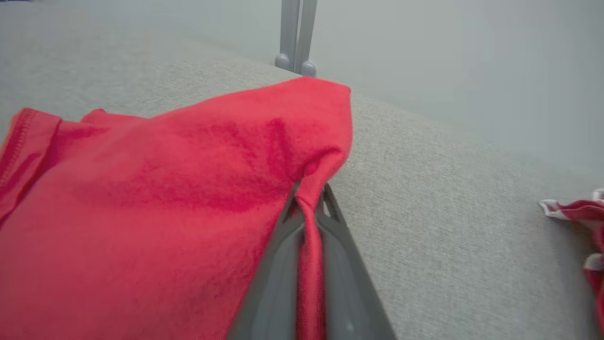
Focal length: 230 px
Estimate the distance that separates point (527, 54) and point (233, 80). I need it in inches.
21.0 in

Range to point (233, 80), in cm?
25.9 cm

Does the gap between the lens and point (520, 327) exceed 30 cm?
no

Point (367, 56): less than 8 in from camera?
no

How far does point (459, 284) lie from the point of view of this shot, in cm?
15.1 cm

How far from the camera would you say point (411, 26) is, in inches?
17.8 in

